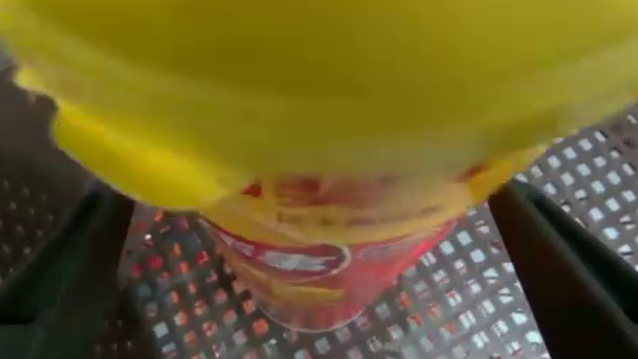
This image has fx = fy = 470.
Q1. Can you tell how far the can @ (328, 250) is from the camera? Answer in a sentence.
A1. From where the picture was taken, the can @ (328, 250) is about 61 millimeters away.

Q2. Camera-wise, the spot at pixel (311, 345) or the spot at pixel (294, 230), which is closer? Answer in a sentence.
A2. From the camera's viewpoint, the closer of the spot at pixel (311, 345) and the spot at pixel (294, 230) is the spot at pixel (294, 230).

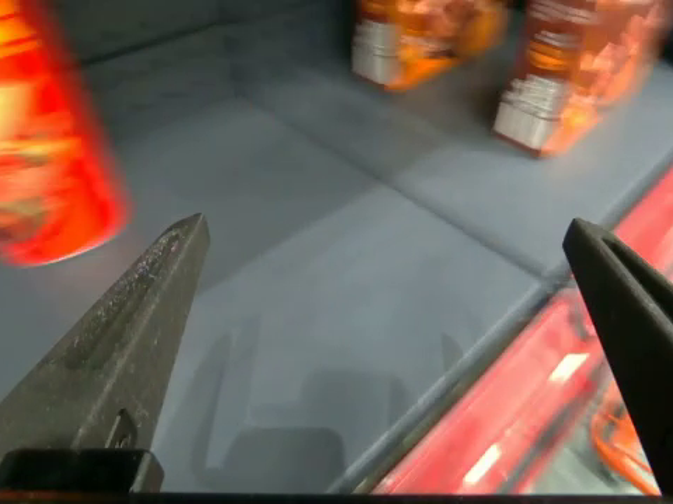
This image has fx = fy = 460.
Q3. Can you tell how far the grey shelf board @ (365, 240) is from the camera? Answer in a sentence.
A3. From where the picture was taken, the grey shelf board @ (365, 240) is about 262 millimeters away.

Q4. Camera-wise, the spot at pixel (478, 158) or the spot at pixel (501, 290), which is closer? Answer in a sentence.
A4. From the camera's viewpoint, the closer of the spot at pixel (478, 158) and the spot at pixel (501, 290) is the spot at pixel (501, 290).

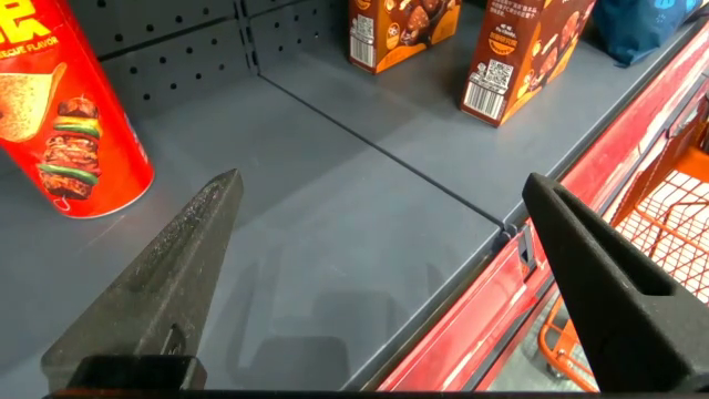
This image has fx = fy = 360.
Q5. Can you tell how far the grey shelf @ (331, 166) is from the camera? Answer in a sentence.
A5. From where the picture was taken, the grey shelf @ (331, 166) is about 277 millimeters away.

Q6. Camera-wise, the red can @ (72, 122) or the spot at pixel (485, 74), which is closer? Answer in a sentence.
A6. From the camera's viewpoint, the closer of the red can @ (72, 122) and the spot at pixel (485, 74) is the red can @ (72, 122).

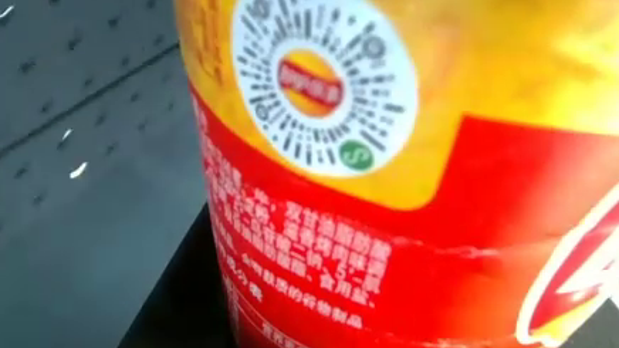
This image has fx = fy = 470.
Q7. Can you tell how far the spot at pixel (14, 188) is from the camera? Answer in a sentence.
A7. From where the picture was taken, the spot at pixel (14, 188) is about 243 millimeters away.

